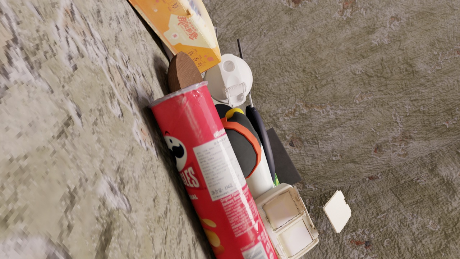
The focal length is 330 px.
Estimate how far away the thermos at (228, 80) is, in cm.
72.0
